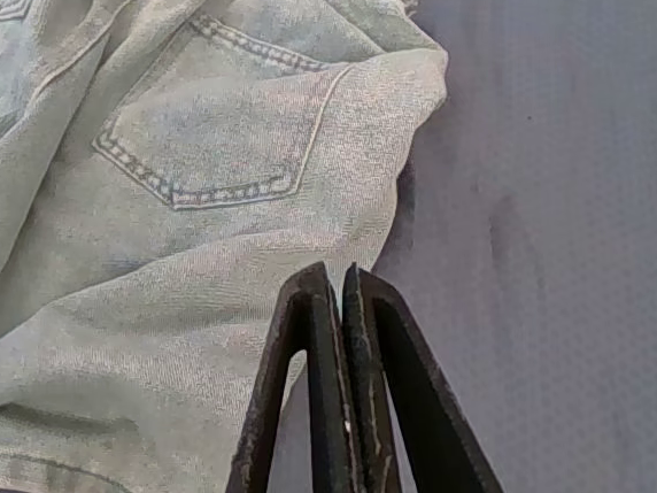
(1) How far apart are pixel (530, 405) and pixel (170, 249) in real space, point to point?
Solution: 8.4 inches
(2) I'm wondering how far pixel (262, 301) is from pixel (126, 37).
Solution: 8.1 inches
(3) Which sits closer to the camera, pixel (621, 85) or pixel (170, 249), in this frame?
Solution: pixel (170, 249)
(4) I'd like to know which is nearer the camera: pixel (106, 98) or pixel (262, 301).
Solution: pixel (262, 301)
